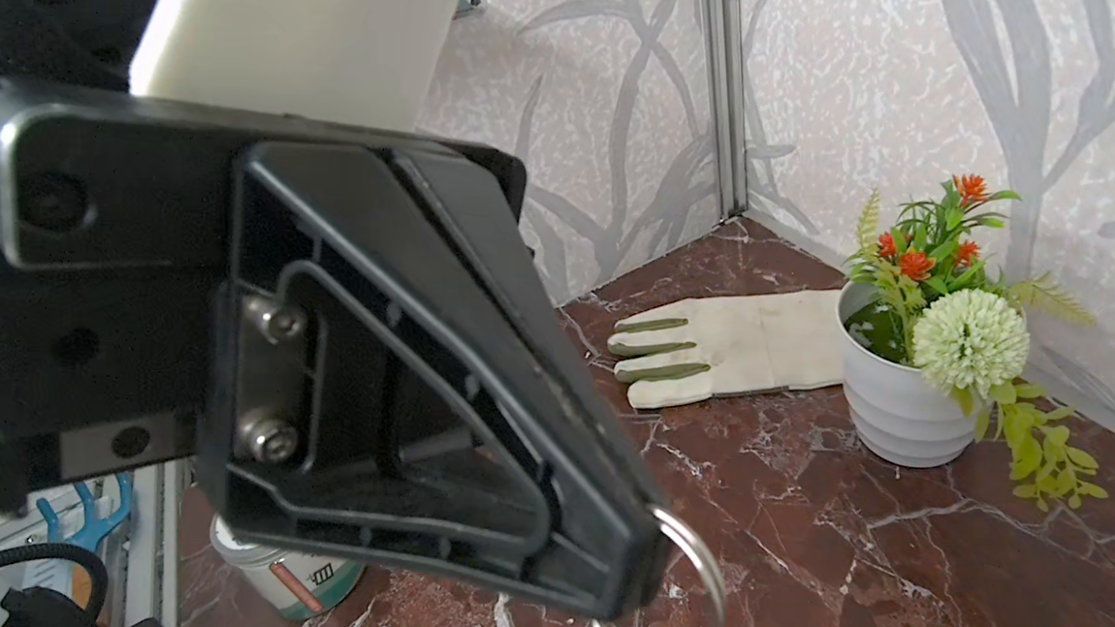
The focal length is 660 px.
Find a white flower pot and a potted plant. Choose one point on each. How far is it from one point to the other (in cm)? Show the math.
White flower pot: at (910, 422), depth ≈ 48.7 cm
Potted plant: at (936, 321), depth ≈ 41.3 cm
Offset in the image plane ≈ 7.0 cm
Depth offset = 48.7 - 41.3 = 7.4 cm
Total distance = sqrt(offset in the image plane^2 + depth offset^2) = sqrt(7.0^2 + 7.4^2) = 10.2 cm
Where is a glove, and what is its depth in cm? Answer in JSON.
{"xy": [729, 345], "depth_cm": 66.1}
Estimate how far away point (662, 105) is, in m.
0.816
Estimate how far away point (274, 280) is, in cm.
10.1
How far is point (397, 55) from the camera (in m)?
0.122
